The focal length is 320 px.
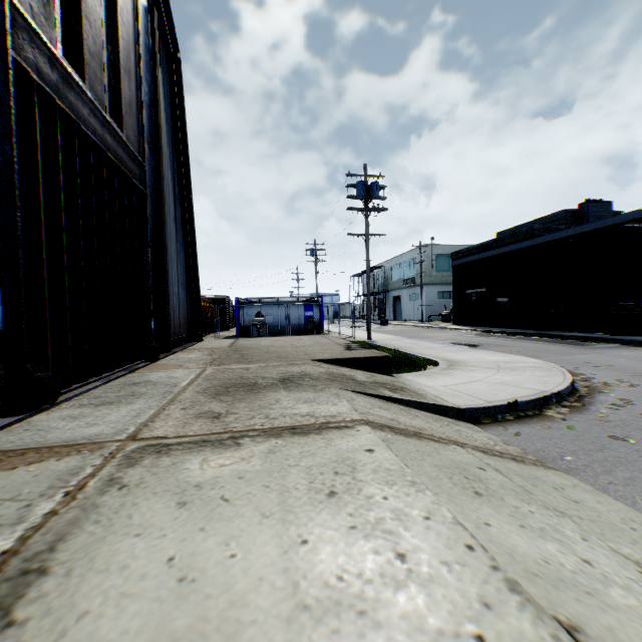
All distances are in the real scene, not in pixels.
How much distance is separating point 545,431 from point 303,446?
3.98 metres

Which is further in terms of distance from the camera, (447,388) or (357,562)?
(447,388)

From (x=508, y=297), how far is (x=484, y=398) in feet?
72.5

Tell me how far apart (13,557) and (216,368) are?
5.41 metres

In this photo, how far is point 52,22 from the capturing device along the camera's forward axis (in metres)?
4.75

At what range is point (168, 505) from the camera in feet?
6.37

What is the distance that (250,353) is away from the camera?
9398mm

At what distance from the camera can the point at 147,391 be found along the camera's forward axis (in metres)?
4.94

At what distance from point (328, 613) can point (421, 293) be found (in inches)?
1581

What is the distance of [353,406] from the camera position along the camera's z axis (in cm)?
388

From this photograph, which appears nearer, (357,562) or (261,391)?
(357,562)

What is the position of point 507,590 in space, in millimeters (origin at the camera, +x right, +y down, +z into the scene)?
(747, 1081, 1288)

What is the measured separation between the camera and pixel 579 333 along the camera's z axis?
1842 centimetres

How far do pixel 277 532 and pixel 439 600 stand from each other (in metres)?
0.81

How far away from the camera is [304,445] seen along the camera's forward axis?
108 inches

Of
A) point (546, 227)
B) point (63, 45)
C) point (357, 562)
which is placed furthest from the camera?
point (546, 227)

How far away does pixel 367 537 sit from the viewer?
1615 mm

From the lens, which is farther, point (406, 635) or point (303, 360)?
point (303, 360)

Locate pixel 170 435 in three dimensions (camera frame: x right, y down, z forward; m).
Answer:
(-1.45, 1.10, 3.07)

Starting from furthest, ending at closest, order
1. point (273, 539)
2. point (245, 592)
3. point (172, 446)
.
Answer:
point (172, 446), point (273, 539), point (245, 592)

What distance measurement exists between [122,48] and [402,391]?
9641mm

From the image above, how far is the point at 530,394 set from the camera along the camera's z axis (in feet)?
19.5

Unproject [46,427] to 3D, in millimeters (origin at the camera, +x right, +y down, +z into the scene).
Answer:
(-2915, 1135, 3410)
